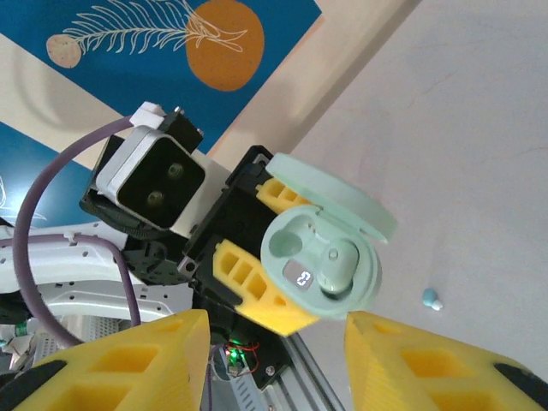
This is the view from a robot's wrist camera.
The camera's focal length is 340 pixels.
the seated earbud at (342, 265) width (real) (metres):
0.013
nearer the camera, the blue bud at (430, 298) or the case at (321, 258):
case
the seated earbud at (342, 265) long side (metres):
0.023
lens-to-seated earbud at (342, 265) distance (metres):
0.131
